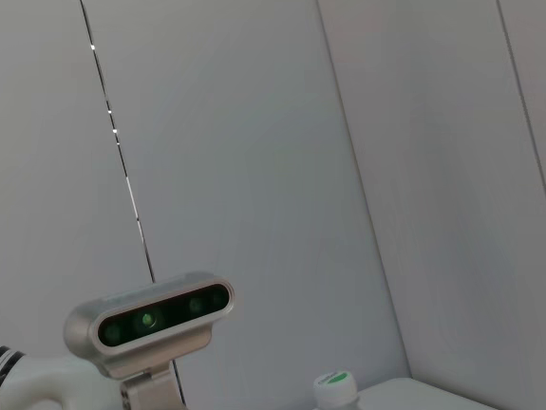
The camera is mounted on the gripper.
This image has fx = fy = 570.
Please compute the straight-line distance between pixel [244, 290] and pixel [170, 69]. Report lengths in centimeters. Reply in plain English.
The straight-line distance between pixel [244, 290] and pixel [170, 69] is 35.5 cm.
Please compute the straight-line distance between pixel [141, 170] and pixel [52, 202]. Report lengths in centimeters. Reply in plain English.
The straight-line distance between pixel [141, 170] and pixel [52, 202] is 12.9 cm.
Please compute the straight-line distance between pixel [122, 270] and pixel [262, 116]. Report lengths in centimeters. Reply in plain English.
The straight-line distance between pixel [122, 270] and pixel [262, 116] is 31.9 cm.
